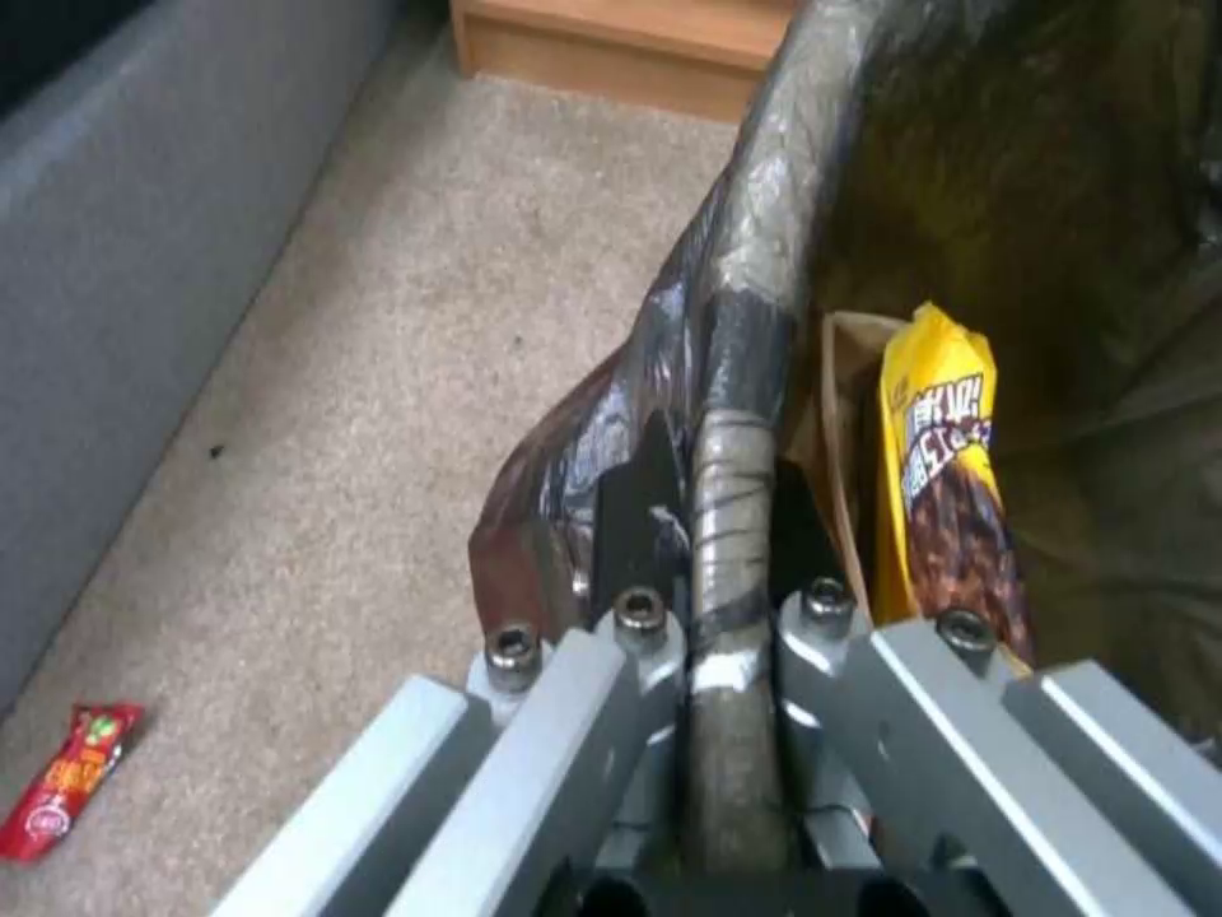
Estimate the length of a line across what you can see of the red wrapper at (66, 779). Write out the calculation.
Physical size ≈ 2.8 cm
Edges: (45, 767), (92, 795)
Size in the image = √((92 - 45)² + (795 - 767)²) = 55 px
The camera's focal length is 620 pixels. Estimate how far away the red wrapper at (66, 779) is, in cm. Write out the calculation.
Distance = focal length × physical size / size in the image = 620 × 2.8 / 55 = 31.6 cm
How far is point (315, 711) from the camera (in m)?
0.372
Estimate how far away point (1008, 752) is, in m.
0.066
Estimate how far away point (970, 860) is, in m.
0.066
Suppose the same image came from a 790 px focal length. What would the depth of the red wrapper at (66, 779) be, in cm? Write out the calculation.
Distance = focal length × physical size / size in the image = 790 × 2.8 / 55 = 40.2 cm
